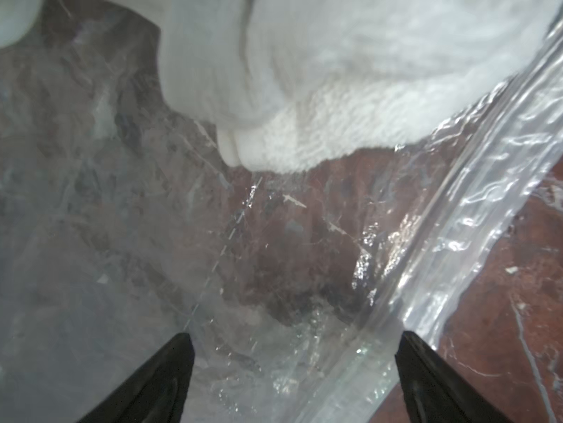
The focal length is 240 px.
Query: Work out how much farther the point at (148,187) lies from the camera than the point at (476,157) does. Reply in plain English.
Result: Around 2.2 centimetres deeper.
Query: Work out how much farther the point at (524,401) lies from the camera than the towel at (323,92) does. Reply in plain English.
Result: Around 5.7 centimetres deeper.
Query: Work out how much farther the point at (187,322) lies from the camera than the point at (424,237) does. Reply in plain English.
Result: Around 2.1 centimetres deeper.
